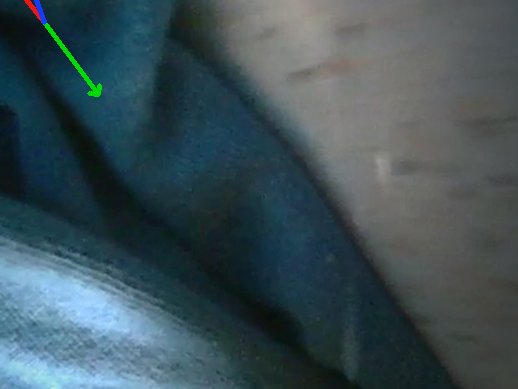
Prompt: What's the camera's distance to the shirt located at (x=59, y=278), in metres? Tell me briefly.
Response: About 0.08 metres from the camera.

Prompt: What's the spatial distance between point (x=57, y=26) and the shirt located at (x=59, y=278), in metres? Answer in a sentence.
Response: They're about 0.03 metres apart.

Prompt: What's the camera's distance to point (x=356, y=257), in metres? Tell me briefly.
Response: Maybe 0.08 metres.

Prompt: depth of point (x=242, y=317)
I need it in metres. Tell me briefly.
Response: Depth: 0.08 metres.

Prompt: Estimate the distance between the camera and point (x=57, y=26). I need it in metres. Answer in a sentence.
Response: Point (x=57, y=26) sits about 0.07 metres away.

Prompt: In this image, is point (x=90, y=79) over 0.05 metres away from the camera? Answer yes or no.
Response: yes

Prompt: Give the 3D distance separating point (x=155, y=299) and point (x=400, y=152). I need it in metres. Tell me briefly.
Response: 0.03 metres or so.

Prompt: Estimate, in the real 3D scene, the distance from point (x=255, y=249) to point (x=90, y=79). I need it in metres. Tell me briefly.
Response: Close to 0.03 metres.

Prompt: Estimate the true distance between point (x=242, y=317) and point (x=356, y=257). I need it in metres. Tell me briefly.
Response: About 0.02 metres apart.

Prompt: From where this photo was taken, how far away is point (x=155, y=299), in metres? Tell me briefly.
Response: 0.08 metres or so.

